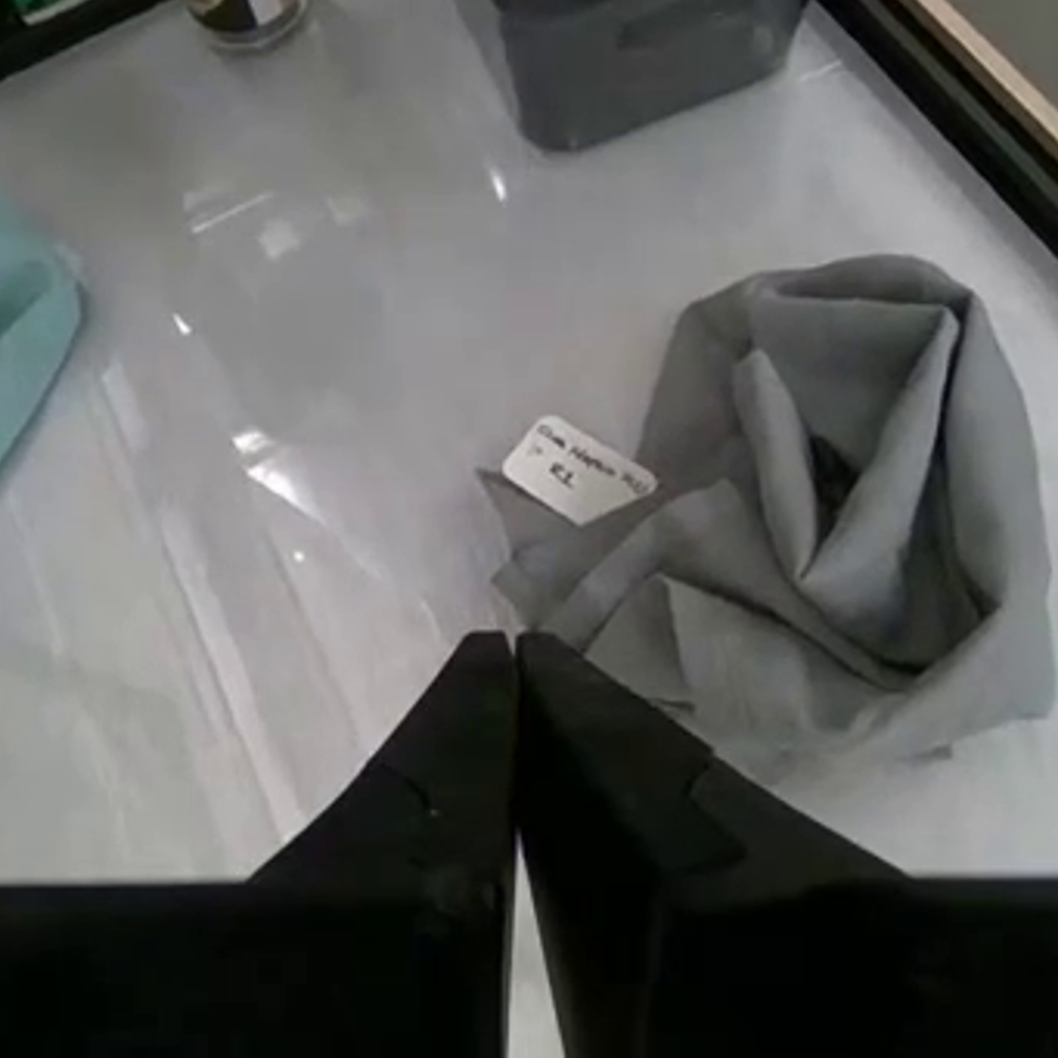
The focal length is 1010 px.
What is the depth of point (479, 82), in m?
0.47
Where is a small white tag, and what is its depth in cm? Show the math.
Location: (563, 466)
Edges: (521, 441), (623, 505)
Size in pixels = sqrt((623 - 521)**2 + (505 - 441)**2) = 120 px
Real size ~ 4.4 cm
Distance from the camera = focal length * real size / size in pixels = 1010 * 4.4 / 120 = 37.0 cm
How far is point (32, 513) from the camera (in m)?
0.42
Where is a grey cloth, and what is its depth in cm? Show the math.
Location: (811, 594)
Edges: (507, 566), (1034, 484)
Size in pixels = sqrt((1034 - 507)**2 + (566 - 484)**2) = 533 px
Real size ~ 16.2 cm
Distance from the camera = focal length * real size / size in pixels = 1010 * 16.2 / 533 = 30.7 cm
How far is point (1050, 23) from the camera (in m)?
1.50
